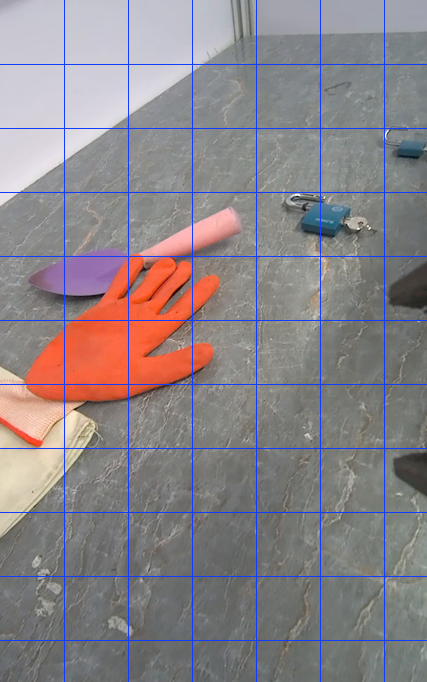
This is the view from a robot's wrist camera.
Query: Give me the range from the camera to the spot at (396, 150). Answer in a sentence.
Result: It's roughly 44.5 cm from the lens.
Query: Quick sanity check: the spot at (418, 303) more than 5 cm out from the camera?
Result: Yes
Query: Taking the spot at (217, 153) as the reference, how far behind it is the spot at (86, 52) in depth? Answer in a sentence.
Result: The spot at (86, 52) is 9.5 cm farther back.
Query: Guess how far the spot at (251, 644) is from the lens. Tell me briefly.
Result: Depth: 17.0 cm.
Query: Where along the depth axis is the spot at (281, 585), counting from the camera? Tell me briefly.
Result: About 18.6 cm from the camera.
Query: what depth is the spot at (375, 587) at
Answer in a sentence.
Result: That's 17.9 cm.
